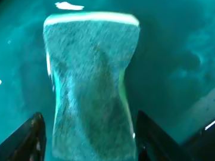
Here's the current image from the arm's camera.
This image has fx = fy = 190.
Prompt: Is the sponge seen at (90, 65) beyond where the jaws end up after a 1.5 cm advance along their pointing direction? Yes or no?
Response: yes

